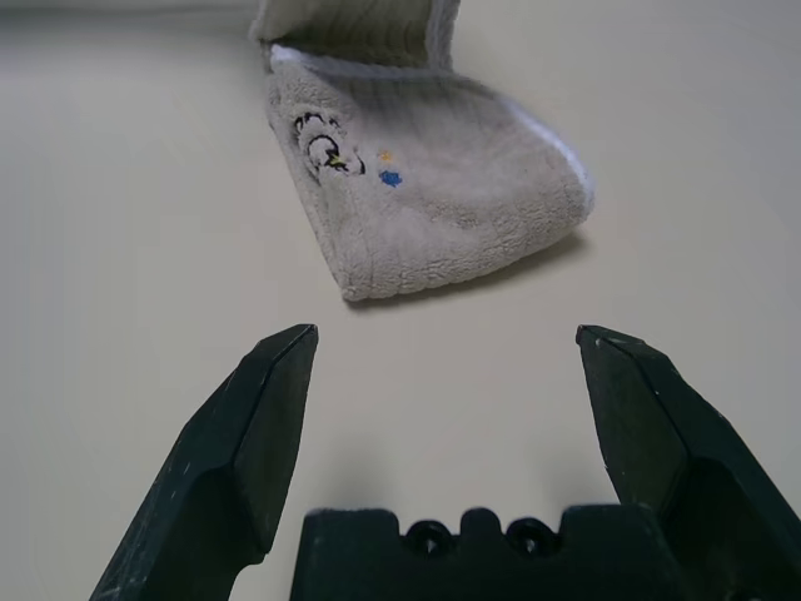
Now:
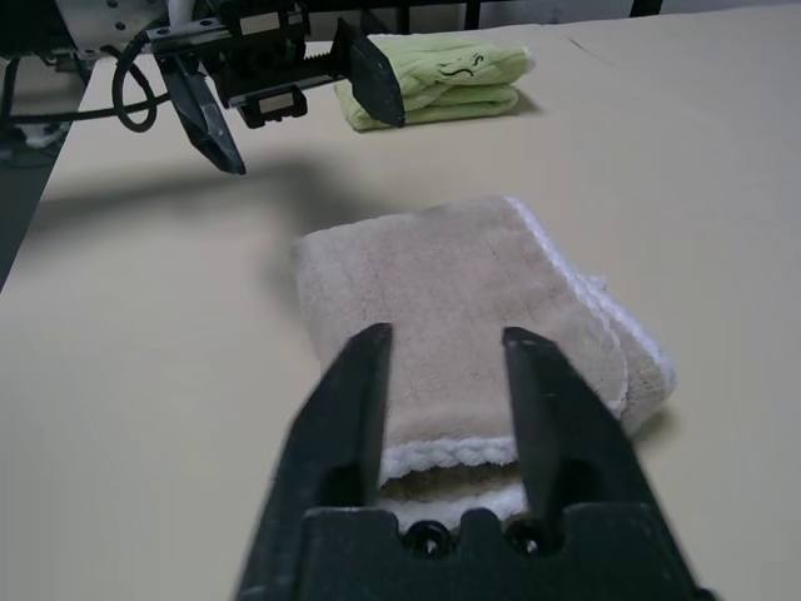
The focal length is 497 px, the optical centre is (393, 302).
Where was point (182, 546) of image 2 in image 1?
[153, 296]
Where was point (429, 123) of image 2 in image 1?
out of view
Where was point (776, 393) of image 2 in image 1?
[669, 230]
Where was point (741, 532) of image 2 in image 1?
[627, 317]
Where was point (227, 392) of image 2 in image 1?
[187, 181]
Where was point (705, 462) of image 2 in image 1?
[608, 271]
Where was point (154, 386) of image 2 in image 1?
[111, 169]
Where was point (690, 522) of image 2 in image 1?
[590, 309]
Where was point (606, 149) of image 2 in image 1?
[555, 23]
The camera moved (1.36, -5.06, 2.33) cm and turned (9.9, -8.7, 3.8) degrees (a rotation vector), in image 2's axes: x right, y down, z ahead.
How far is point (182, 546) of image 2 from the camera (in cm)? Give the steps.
In image 1: (153, 296)
Lens distortion: small
Without the rotation = (153, 296) rotated by (-9.9, 8.7, -3.8) degrees = (241, 393)
Disparity in y = 393 − 546 = -153 px
Pixels from centre = 393 − 302 = 91 px
Depth = (focal length × move down − pixels from centre × move ahead) ÷ disparity = (497 × (-5.06) − 91 × 2.33) ÷ (-153) = (-2514.82 − 212.03) ÷ (-153) = -2726.85 ÷ (-153) = 17.8 cm
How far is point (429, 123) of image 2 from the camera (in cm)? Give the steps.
In image 1: out of view, so can't triangulate
Depth ≈ 46.6 cm
